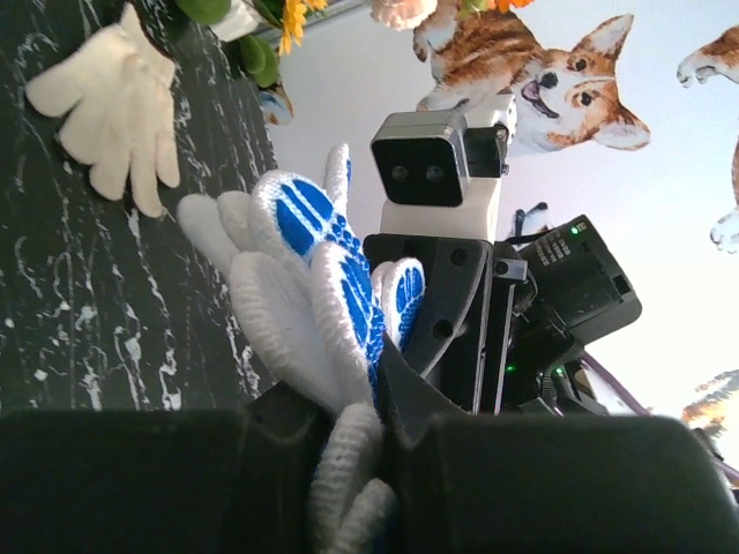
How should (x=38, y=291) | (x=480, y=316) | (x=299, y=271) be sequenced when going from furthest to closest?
(x=38, y=291)
(x=480, y=316)
(x=299, y=271)

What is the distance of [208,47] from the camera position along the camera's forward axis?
23.88 inches

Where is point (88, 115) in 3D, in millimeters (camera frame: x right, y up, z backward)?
(-217, 131, -356)

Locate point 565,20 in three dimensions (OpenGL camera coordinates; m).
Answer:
(0.322, 0.412, -0.705)

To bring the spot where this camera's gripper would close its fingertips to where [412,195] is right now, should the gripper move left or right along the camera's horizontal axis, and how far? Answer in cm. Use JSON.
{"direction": "right", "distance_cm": 2.7}

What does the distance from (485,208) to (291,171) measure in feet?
2.176

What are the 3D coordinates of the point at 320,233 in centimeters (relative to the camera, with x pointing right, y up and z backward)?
(-0.9, 1.0, -10.0)

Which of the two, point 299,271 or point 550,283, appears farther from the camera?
point 550,283

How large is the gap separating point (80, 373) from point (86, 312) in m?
0.044

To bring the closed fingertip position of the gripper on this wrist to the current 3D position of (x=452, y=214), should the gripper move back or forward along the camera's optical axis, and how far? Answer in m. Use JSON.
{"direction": "forward", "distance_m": 0.074}

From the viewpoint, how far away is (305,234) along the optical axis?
0.097m

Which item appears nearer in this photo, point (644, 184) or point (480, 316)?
point (480, 316)

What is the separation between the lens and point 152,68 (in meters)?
0.449

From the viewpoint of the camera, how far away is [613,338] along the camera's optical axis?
28.54 inches

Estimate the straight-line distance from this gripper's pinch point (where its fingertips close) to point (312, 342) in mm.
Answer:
63

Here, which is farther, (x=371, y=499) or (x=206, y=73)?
(x=206, y=73)

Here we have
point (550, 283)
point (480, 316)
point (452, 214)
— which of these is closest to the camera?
point (480, 316)

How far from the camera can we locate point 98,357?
0.319 meters

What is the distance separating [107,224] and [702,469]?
0.399 meters

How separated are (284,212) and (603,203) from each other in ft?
2.439

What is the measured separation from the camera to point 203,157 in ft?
1.723

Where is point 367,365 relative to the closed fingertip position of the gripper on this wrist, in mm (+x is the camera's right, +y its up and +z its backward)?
(2, 1, 56)

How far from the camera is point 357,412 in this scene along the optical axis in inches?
3.15

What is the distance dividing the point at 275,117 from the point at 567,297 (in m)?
0.707

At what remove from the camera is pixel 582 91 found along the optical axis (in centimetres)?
70.7

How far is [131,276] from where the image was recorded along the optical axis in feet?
1.205

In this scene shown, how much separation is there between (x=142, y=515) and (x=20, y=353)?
0.303 m
